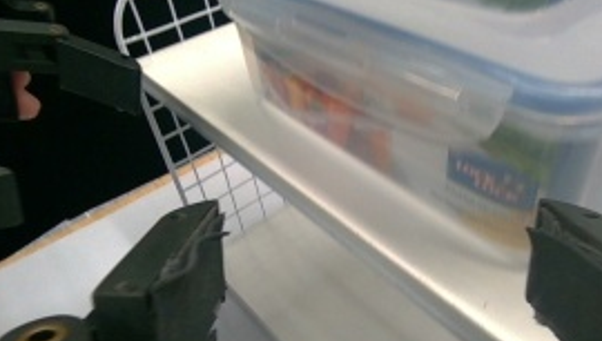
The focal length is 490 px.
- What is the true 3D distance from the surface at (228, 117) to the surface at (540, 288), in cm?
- 19.6 centimeters
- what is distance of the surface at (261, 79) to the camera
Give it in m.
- 0.247 meters
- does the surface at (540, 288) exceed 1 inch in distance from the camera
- Yes
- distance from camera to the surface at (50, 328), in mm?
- 67 millimeters
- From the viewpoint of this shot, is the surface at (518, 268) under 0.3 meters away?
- Yes
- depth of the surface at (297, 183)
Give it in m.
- 0.205 meters
